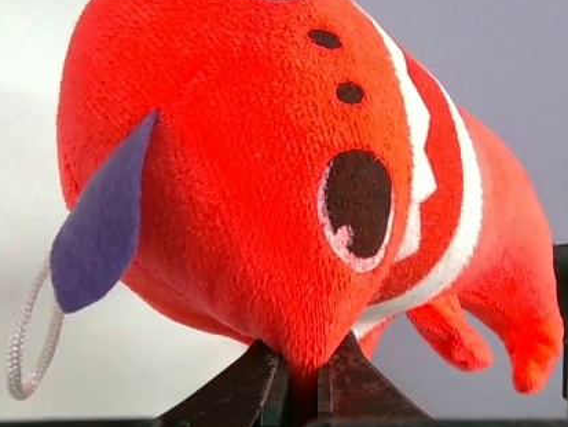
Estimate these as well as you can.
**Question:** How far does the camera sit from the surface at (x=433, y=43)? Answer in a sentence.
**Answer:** The camera sees the surface at (x=433, y=43) at a depth of 0.769 meters.

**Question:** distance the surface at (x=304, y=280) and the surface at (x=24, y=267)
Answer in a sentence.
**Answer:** The surface at (x=304, y=280) and the surface at (x=24, y=267) sit about 0.288 meters from each other.

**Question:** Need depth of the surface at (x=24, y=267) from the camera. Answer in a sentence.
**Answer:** The surface at (x=24, y=267) sits 0.342 meters from the camera.

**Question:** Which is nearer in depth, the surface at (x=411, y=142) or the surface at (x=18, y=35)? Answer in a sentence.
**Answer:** Of the surface at (x=411, y=142) and the surface at (x=18, y=35), the lower depth value goes to the surface at (x=411, y=142).

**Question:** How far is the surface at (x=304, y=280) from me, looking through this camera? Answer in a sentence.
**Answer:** From the viewpoint of this photo, the surface at (x=304, y=280) is 0.105 meters away.

